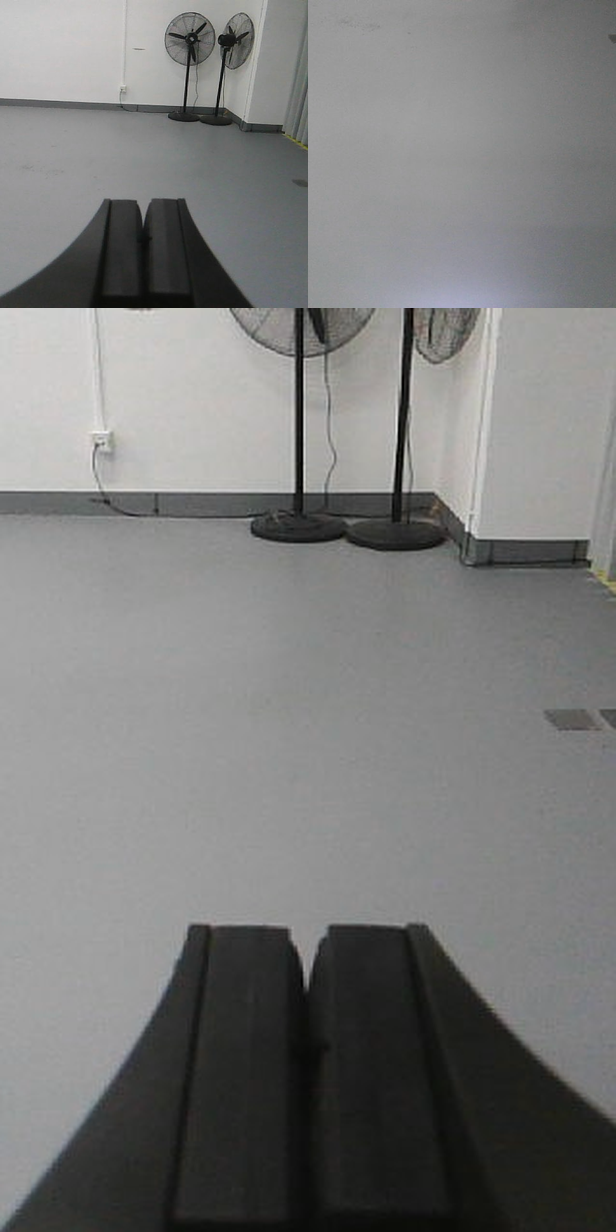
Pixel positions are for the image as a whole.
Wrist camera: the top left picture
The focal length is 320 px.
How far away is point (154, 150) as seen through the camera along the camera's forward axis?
2.898 metres

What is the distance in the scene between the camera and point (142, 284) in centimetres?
8.6

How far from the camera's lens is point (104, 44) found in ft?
12.838

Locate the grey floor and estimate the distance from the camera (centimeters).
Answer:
(44, 186), 211.7 centimeters

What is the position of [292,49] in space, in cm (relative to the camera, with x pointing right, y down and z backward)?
(144.2, -109.3, -331.5)

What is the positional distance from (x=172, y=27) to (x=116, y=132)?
61.67 inches

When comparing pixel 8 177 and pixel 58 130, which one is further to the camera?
pixel 58 130

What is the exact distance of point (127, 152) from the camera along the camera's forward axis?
2.784 meters

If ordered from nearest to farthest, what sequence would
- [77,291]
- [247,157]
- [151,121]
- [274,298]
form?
[77,291] → [274,298] → [247,157] → [151,121]

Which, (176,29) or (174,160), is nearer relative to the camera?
(174,160)

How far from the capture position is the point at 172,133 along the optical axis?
11.268ft

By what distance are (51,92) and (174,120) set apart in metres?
1.659

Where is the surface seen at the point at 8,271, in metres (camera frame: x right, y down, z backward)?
(-0.629, 0.504, -1.384)

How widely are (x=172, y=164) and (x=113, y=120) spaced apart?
1368mm

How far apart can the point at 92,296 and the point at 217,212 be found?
1955 mm

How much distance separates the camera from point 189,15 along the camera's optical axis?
3.803 m

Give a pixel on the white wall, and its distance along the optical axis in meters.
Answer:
(44, 45), 3.869 meters

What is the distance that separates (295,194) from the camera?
2248mm

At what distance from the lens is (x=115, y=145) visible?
9.593ft
